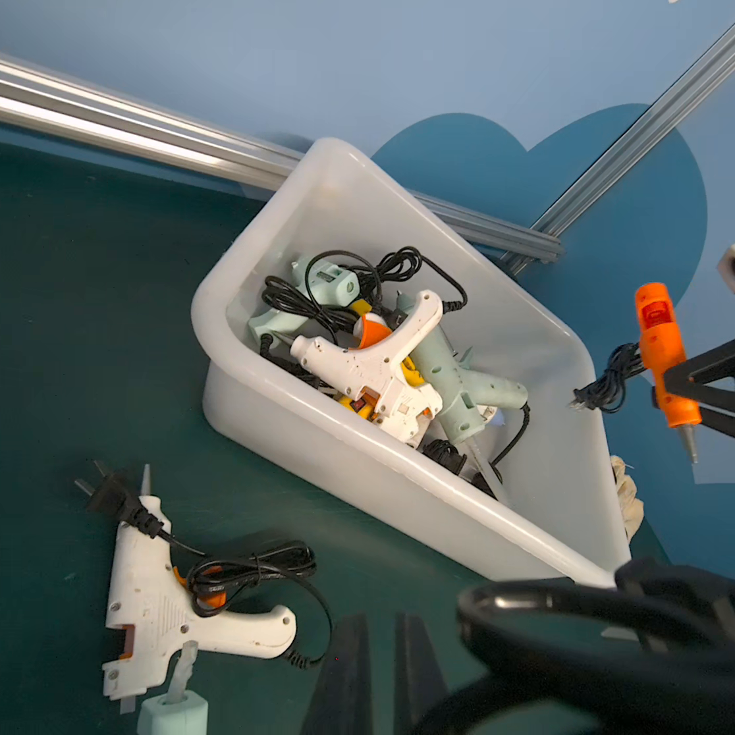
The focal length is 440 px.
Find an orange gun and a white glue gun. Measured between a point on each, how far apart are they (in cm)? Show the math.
Orange gun: pixel (662, 352), depth ≈ 31.5 cm
White glue gun: pixel (149, 598), depth ≈ 25.3 cm
Offset across the image ≈ 35.7 cm
Depth offset = 31.5 - 25.3 = 6.2 cm
Total distance = sqrt(offset across the image^2 + depth offset^2) = sqrt(35.7^2 + 6.2^2) = 36.2 cm
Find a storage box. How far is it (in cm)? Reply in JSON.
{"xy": [338, 206], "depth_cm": 45.9}
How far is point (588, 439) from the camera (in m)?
0.455
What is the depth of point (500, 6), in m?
0.449
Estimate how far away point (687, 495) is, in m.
0.692
